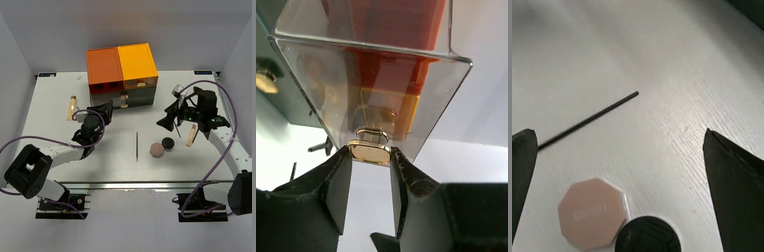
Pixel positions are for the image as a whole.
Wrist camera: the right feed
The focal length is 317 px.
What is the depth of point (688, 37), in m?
0.382
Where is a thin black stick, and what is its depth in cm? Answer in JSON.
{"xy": [588, 119], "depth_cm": 36.4}
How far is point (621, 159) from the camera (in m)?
0.346
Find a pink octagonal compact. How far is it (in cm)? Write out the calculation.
Position in the image: (592, 212)
Edge pixels: (572, 243), (610, 184)
Apparent size = √((610 − 572)² + (243 − 184)²) = 70 px
True size ≈ 6.6 cm
Depth = focal length × true size ÷ apparent size = 317 × 6.6 ÷ 70 = 29.9 cm
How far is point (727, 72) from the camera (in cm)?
36.1
